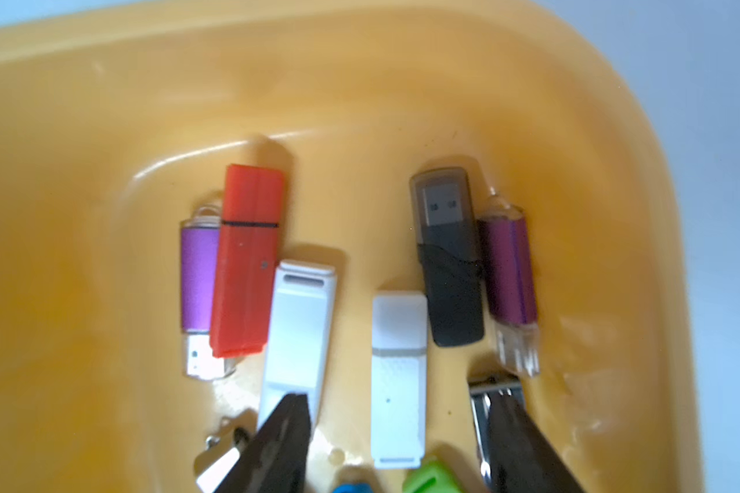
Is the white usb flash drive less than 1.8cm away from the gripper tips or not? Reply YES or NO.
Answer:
NO
